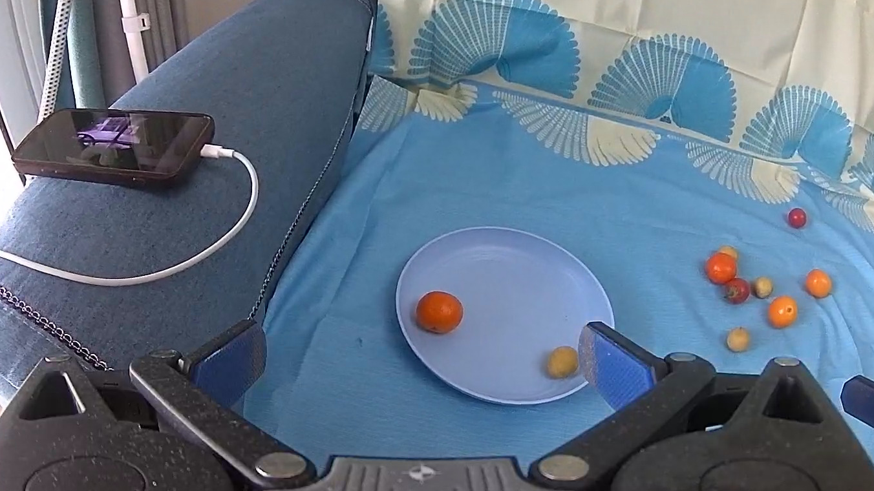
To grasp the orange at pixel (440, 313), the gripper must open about 3.8 centimetres.
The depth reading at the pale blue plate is 43.2 centimetres.
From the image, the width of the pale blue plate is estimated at 15.8 centimetres.
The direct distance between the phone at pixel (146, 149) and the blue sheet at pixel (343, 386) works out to 22.4 centimetres.
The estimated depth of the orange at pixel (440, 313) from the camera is 38.1 centimetres.
